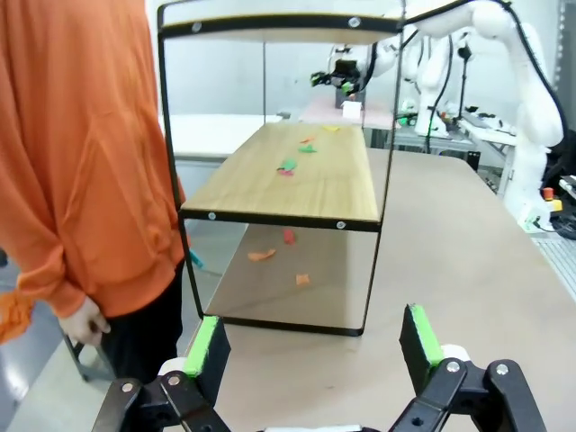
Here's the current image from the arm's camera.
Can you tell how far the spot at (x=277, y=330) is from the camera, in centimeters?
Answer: 38.8 cm
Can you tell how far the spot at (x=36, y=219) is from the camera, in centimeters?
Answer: 38.0 cm
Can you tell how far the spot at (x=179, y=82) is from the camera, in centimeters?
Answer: 205.3 cm
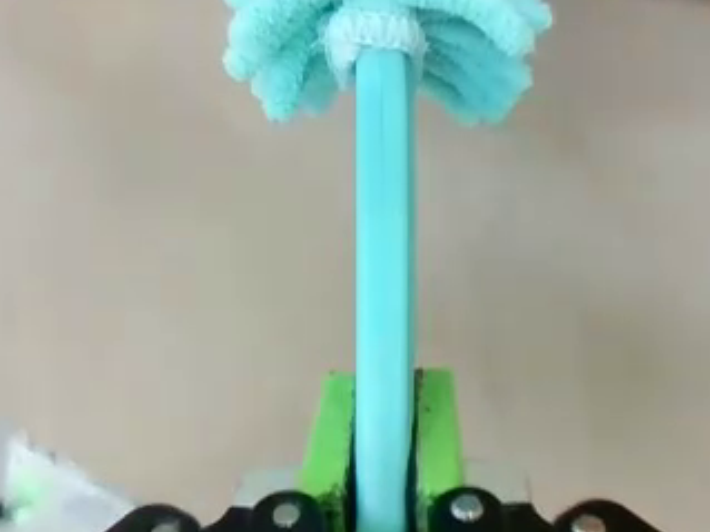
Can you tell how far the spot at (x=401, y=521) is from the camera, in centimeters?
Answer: 12.0 cm
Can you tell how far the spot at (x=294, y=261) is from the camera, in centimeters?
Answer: 49.2 cm
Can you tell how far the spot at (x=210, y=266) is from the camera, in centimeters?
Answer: 51.3 cm
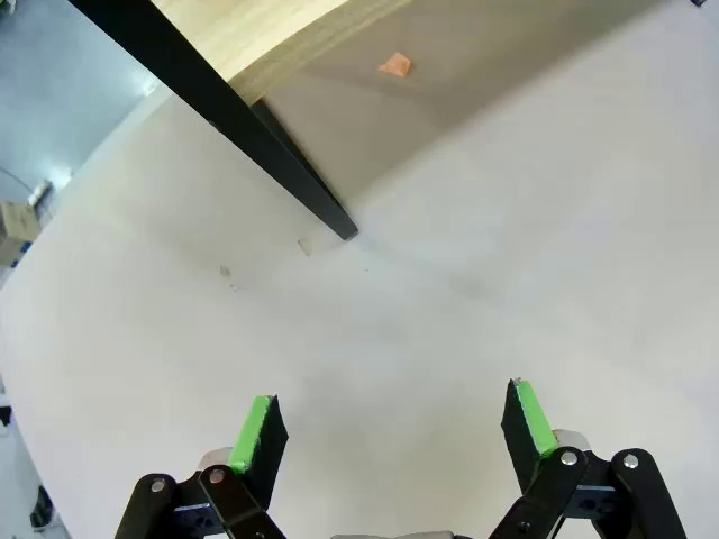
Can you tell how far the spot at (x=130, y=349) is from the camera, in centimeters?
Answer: 27.8 cm
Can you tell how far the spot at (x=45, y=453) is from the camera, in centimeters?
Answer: 28.5 cm
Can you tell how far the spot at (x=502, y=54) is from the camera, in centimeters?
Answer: 25.6 cm
